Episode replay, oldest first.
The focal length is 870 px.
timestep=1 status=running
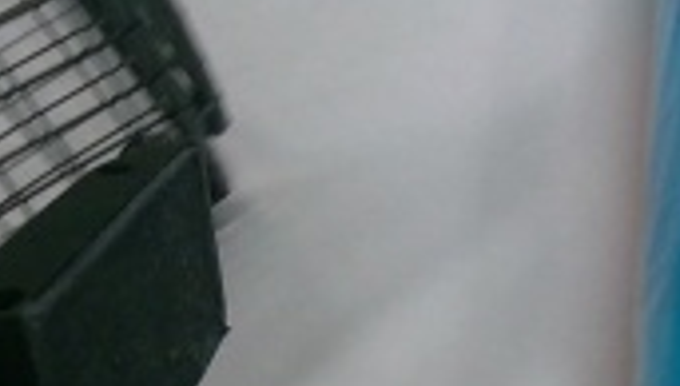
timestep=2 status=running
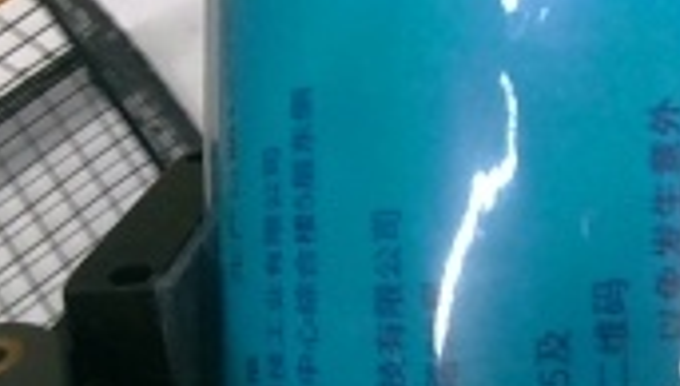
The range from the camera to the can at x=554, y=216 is 6cm.
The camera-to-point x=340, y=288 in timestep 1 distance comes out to 18cm.
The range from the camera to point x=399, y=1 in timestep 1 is 20cm.
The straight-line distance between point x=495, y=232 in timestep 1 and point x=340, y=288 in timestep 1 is 3cm.
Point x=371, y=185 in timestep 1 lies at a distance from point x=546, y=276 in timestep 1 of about 4cm.
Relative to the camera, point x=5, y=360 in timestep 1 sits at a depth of 7cm.
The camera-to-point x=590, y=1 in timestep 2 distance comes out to 6cm.
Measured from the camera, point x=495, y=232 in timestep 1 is 18cm away.
